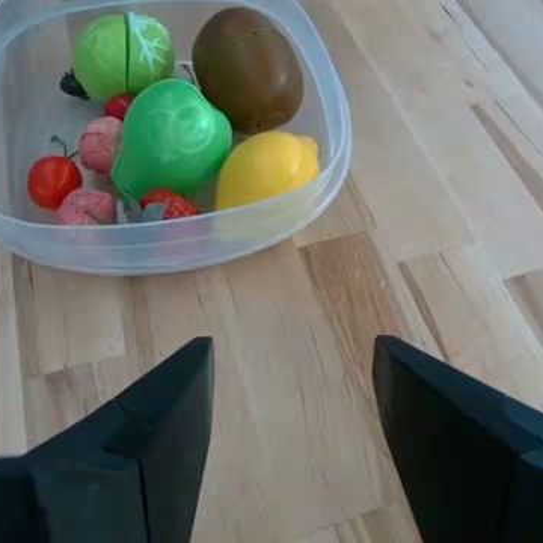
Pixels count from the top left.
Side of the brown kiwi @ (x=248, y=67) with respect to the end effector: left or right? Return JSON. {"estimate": "left"}
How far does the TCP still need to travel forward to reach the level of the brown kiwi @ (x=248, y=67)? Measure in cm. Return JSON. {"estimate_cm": 15.0}
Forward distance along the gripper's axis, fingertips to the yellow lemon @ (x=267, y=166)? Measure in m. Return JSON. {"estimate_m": 0.114}
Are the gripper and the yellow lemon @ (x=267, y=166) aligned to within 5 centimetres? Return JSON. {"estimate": true}
